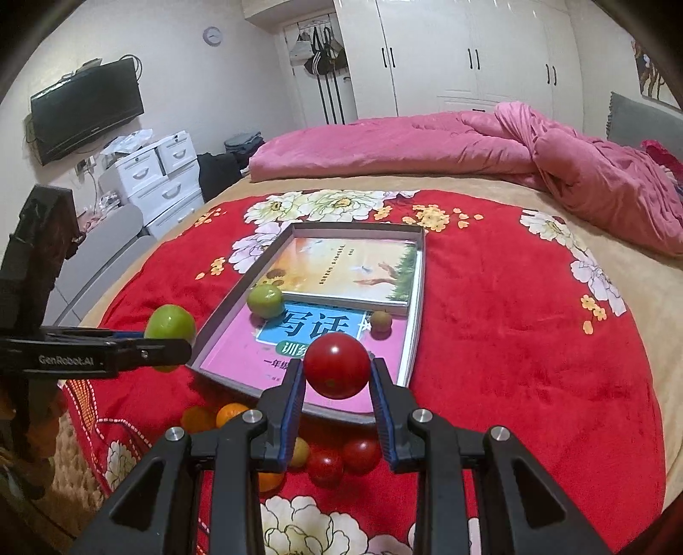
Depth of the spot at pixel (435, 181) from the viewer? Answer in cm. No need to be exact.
Somewhere near 60 centimeters.
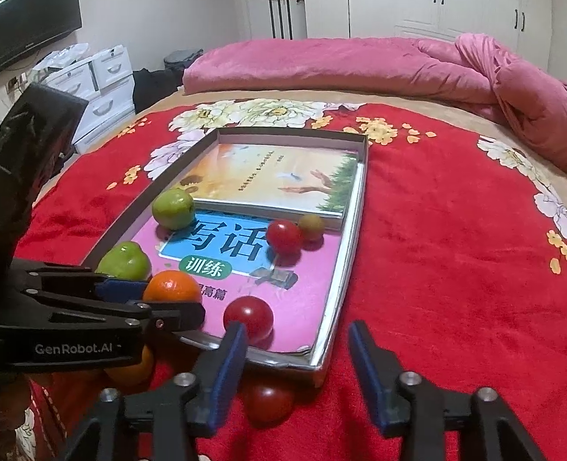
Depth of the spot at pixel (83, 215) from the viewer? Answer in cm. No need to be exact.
Somewhere near 31 centimeters.
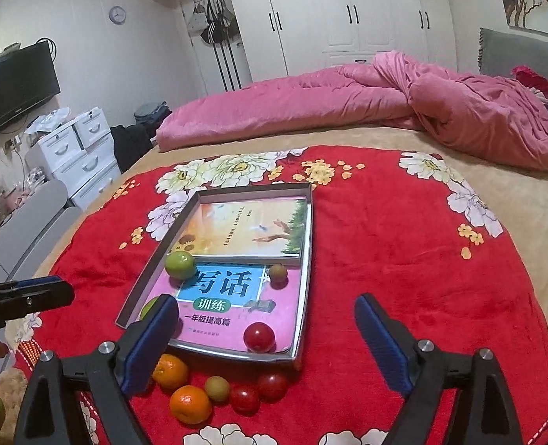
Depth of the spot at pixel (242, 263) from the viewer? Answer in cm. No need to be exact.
Somewhere near 33 centimeters.
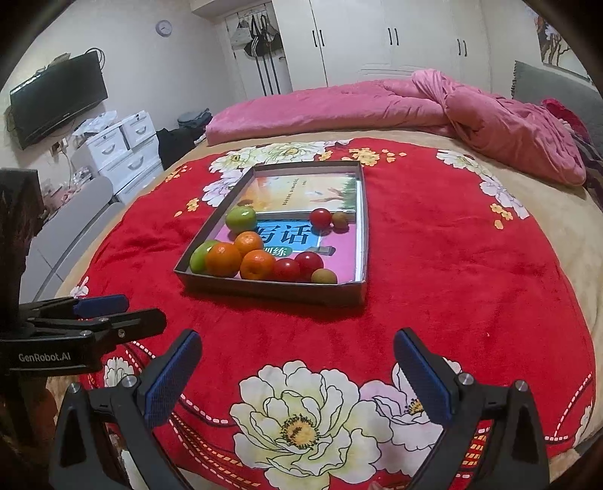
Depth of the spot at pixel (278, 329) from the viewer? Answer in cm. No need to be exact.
Somewhere near 22 centimeters.
